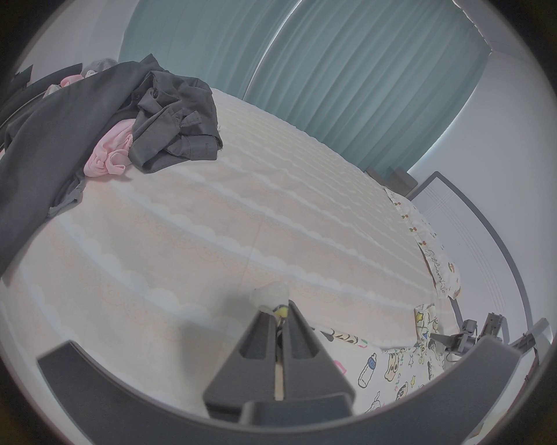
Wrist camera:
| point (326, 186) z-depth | 40.3 centimeters |
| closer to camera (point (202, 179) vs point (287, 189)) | point (202, 179) |
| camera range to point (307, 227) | 24.1 centimeters |
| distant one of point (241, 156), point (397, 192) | point (397, 192) |
